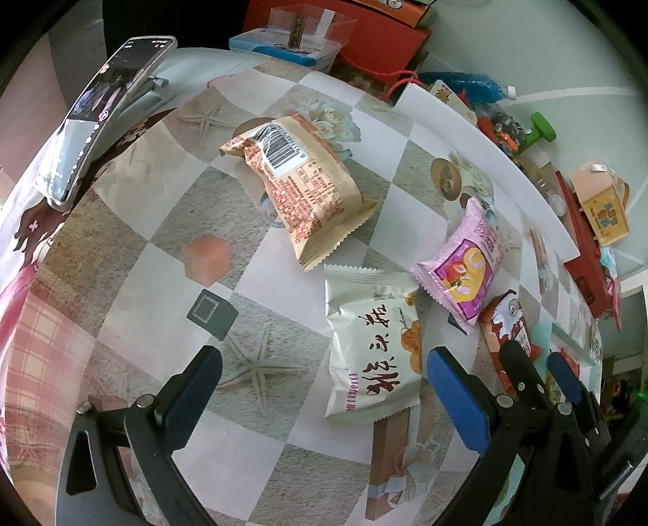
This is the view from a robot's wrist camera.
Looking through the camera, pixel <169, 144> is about 12.5 centimetres away.
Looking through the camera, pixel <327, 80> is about 19.9 centimetres away.
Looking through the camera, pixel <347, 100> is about 19.7 centimetres away.
